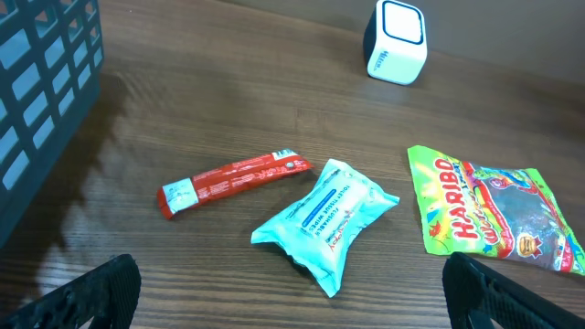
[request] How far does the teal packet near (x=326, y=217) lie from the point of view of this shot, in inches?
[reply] 9.9 in or so.
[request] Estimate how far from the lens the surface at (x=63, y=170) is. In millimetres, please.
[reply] Around 257 mm.
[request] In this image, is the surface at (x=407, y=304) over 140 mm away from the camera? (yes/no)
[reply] Yes
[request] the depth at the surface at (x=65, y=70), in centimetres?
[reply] I'd say 22.8 cm.
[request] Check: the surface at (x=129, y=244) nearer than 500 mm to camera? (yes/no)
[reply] Yes
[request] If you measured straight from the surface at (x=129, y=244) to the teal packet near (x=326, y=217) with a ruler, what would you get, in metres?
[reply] My estimate is 0.160 m.
